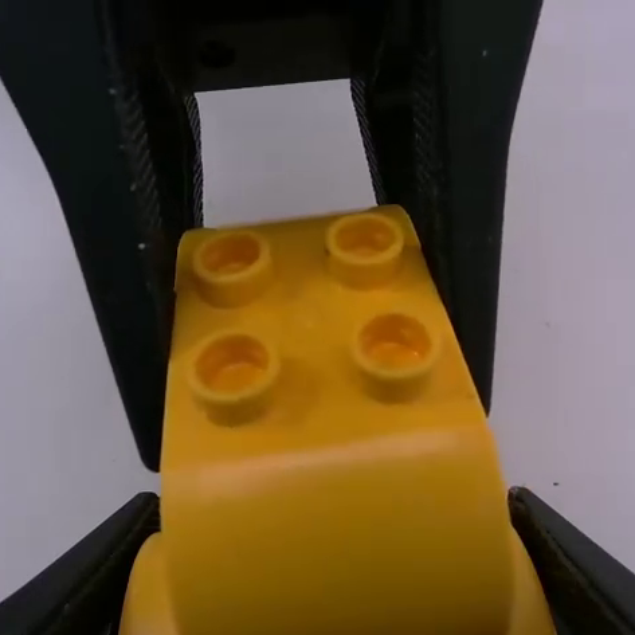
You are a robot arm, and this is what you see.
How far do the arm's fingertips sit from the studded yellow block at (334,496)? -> It's 4.1cm.
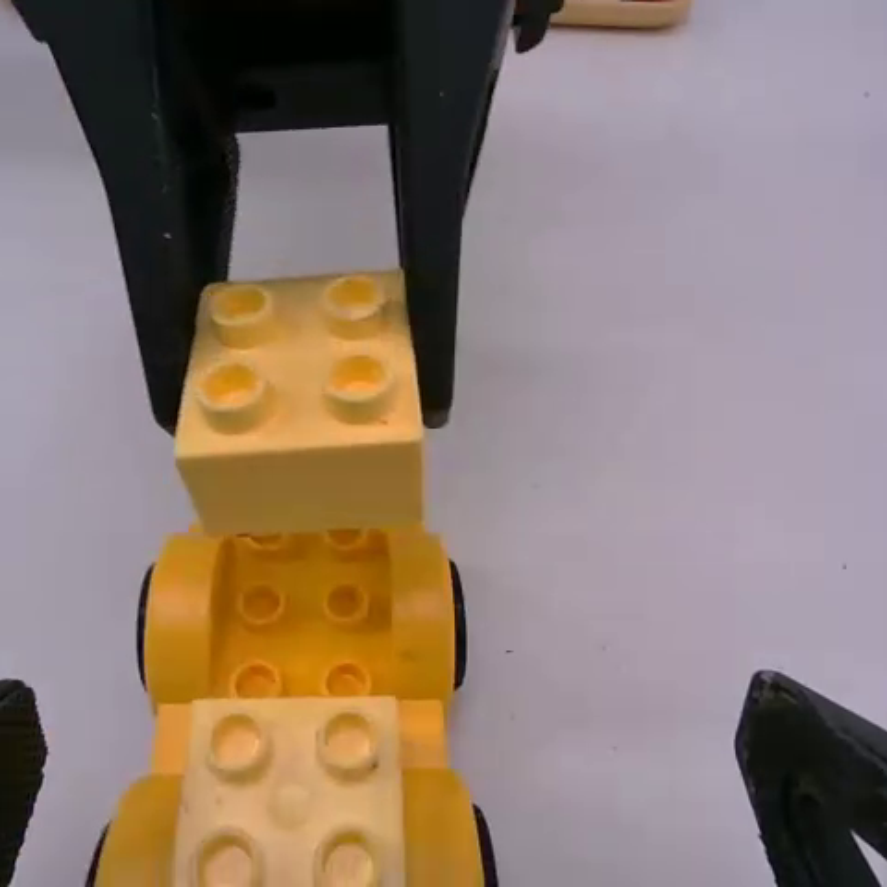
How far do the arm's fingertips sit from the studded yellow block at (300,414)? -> It's 4.1cm.
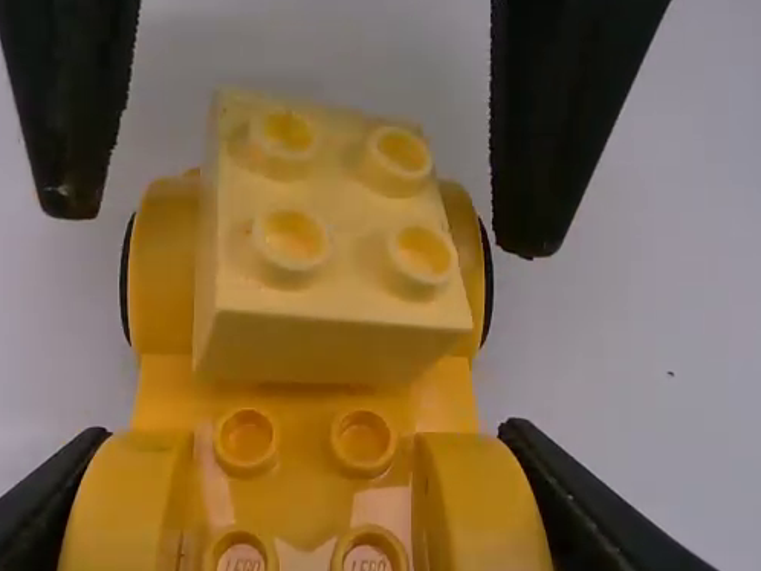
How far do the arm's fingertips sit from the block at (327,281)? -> It's 3.6cm.
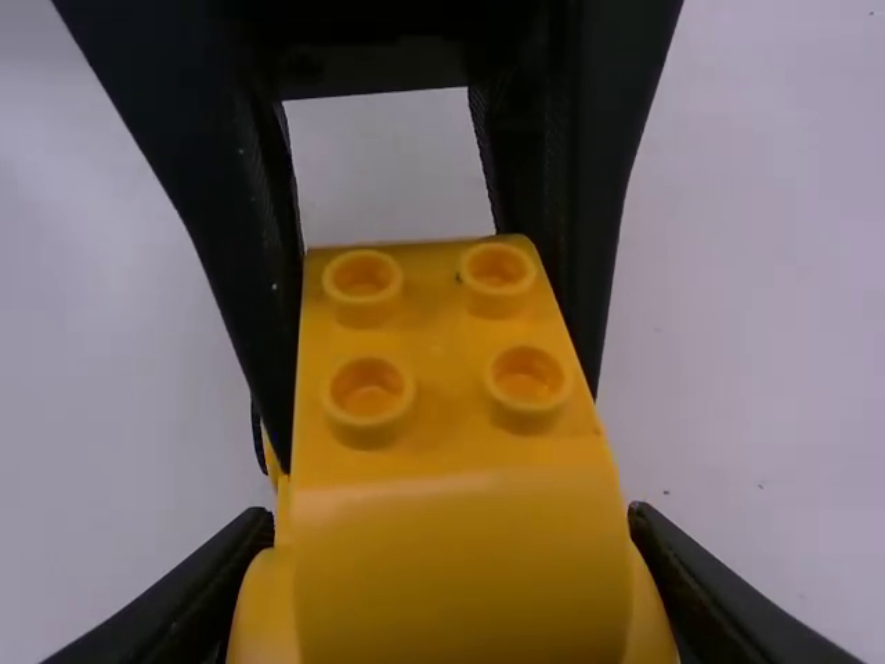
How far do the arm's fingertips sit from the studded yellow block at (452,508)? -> It's 4.1cm.
